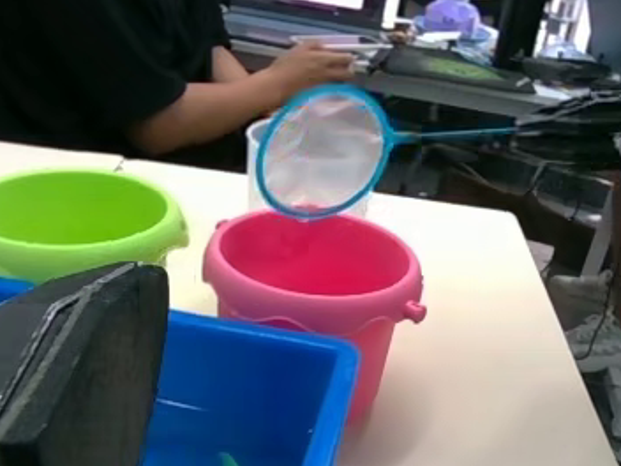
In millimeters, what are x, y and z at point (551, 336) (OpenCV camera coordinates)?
(156, 67, 433)

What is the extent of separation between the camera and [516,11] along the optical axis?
3.823 feet

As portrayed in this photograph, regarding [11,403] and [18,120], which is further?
[18,120]

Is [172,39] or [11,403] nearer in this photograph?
[11,403]

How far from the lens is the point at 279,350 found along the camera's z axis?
0.300 m

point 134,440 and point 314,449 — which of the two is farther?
point 314,449

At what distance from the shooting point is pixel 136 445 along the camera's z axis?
0.283 feet

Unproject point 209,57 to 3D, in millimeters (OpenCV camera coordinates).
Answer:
(-154, -266, 1093)

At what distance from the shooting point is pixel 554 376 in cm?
41.2

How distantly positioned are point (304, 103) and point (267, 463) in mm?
189

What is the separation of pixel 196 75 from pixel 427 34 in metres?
0.488

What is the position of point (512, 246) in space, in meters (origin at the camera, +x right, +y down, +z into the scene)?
(0.176, 0.012, 0.590)

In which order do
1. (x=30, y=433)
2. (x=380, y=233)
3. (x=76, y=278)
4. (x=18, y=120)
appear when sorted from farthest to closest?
1. (x=18, y=120)
2. (x=380, y=233)
3. (x=76, y=278)
4. (x=30, y=433)

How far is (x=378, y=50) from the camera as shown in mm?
1171

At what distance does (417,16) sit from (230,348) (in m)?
1.283

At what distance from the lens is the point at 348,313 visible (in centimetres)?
31.4

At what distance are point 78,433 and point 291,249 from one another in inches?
13.00

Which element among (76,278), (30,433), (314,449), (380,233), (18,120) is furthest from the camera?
(18,120)

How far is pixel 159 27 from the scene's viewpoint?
95.3 centimetres

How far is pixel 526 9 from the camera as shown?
3.812ft

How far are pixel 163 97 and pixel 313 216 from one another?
617 millimetres

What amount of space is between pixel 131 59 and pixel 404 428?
2.246 feet

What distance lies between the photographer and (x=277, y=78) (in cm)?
100.5
